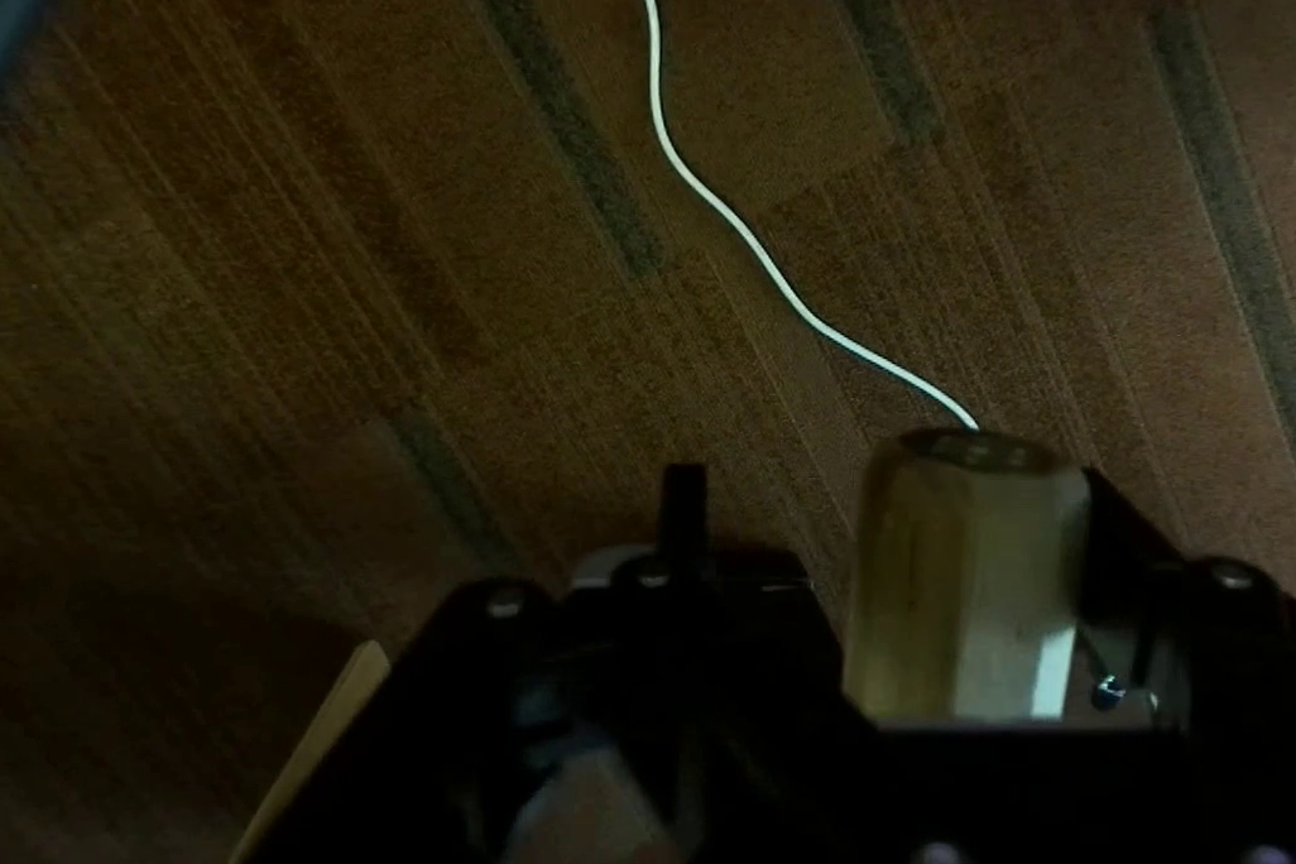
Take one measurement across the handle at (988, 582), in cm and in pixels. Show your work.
True span ≈ 3.5 cm
Endpoints: (854, 568), (1076, 592)
Apparent span = √((1076 − 854)² + (592 − 568)²) = 223 px
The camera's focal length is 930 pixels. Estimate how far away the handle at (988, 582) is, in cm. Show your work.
Distance = focal length × true span ÷ apparent span = 930 × 3.5 ÷ 223 = 14.6 cm
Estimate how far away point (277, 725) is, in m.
1.036
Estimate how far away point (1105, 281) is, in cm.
104.1
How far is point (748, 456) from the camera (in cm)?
103.5
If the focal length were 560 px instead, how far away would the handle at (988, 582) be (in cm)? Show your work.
Distance = focal length × true span ÷ apparent span = 560 × 3.5 ÷ 223 = 8.8 cm
